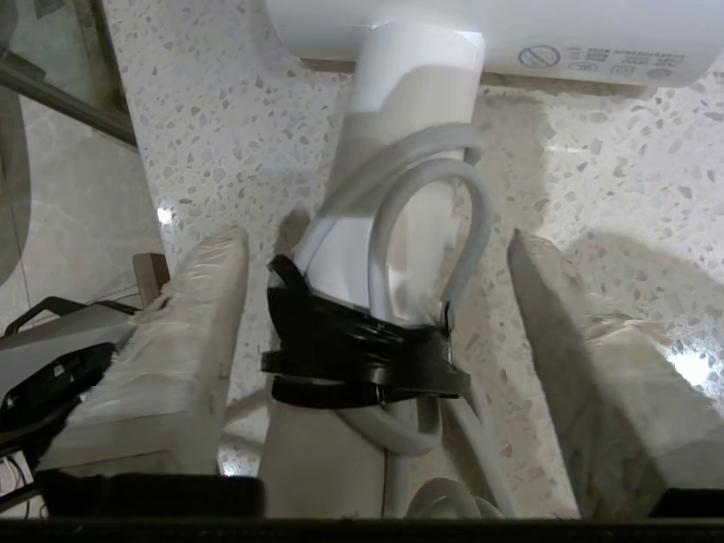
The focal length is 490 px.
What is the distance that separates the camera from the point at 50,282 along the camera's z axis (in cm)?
111.0

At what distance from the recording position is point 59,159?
1143 mm

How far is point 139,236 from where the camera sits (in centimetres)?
108.8

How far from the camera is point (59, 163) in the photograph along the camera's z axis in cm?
114.2

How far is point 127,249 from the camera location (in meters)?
1.088
